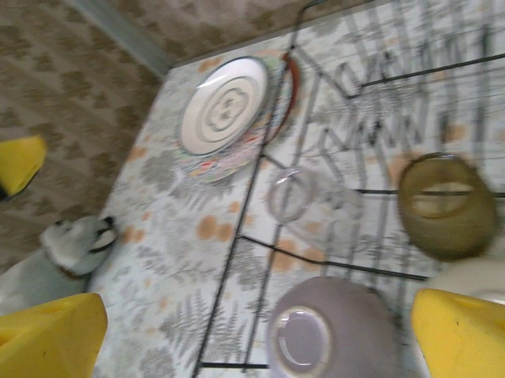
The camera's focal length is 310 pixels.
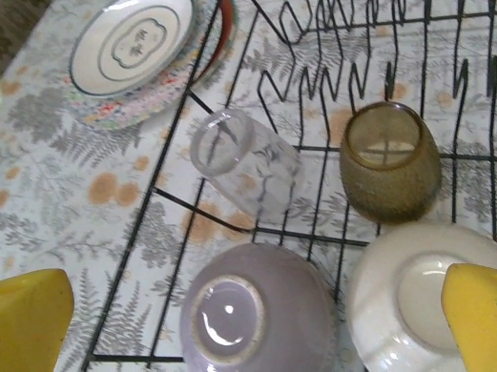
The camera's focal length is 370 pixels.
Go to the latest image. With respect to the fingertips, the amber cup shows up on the right side of the frame.
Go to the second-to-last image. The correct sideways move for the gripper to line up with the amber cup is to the right.
